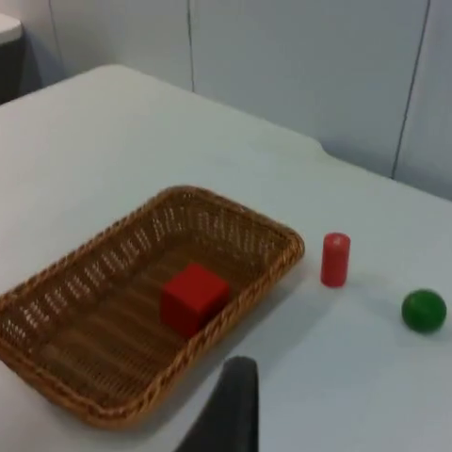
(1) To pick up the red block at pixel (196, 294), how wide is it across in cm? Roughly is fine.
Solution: 7 cm
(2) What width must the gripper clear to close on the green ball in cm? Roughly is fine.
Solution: 4 cm
